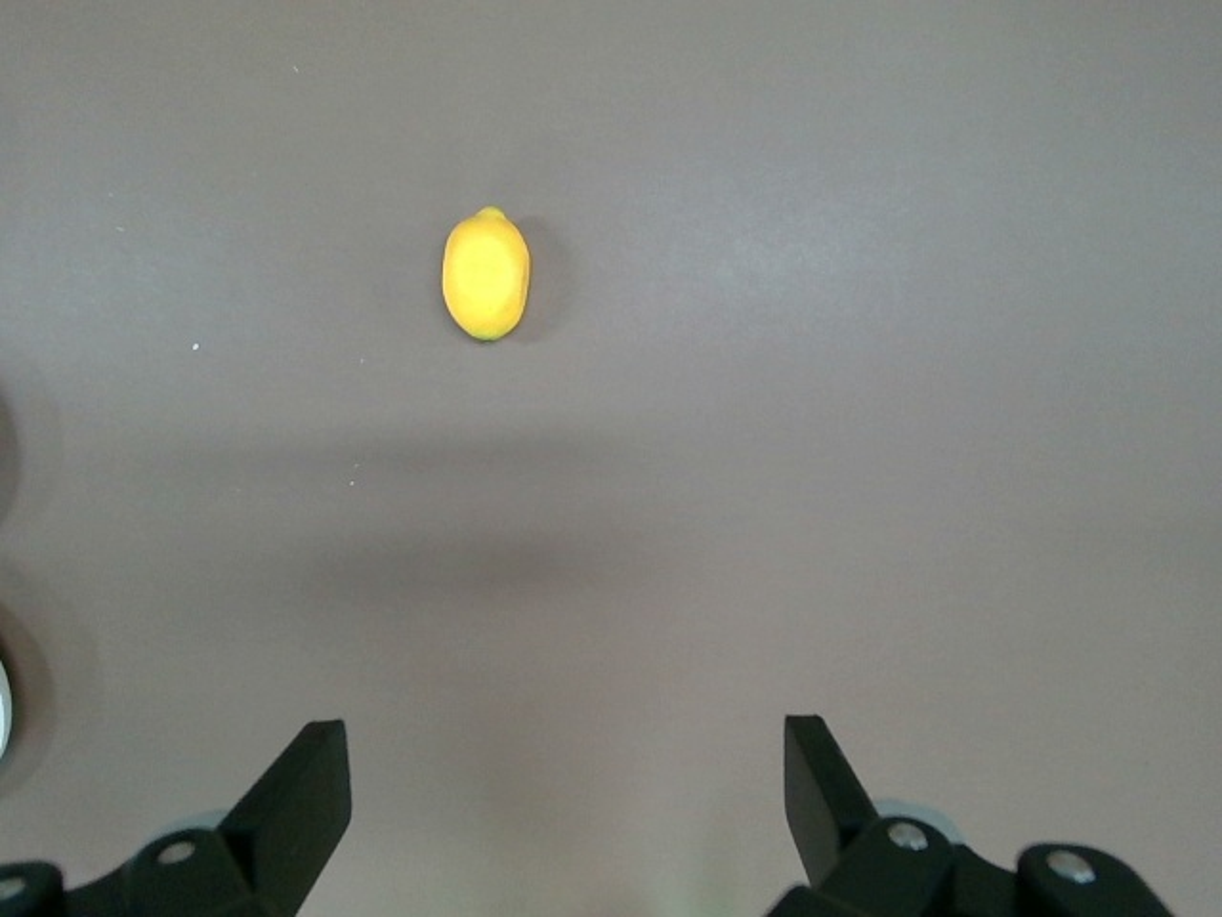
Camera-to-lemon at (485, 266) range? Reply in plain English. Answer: Roughly 49.5 cm.
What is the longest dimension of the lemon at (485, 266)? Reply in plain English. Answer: Roughly 8.9 cm.
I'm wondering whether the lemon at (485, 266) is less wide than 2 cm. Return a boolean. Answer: False
